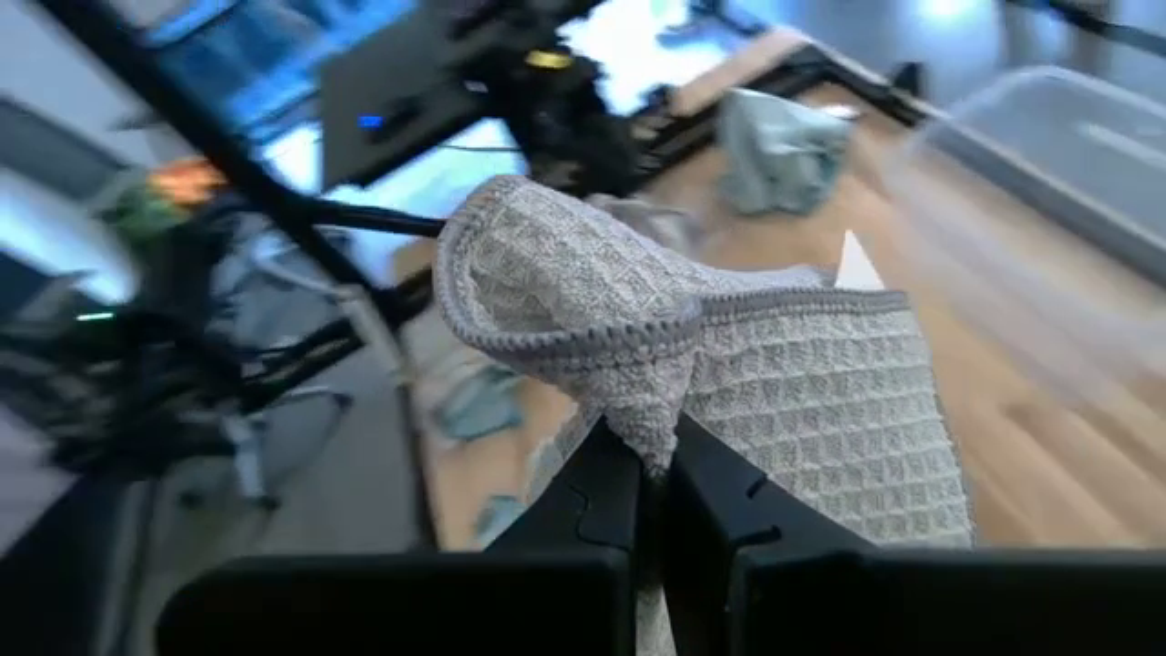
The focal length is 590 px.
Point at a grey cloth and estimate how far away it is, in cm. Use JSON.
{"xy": [784, 139], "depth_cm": 70.6}
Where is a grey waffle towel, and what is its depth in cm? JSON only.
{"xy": [787, 358], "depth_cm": 13.2}
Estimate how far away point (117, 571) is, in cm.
201.9
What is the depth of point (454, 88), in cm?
112.6
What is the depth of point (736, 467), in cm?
7.9
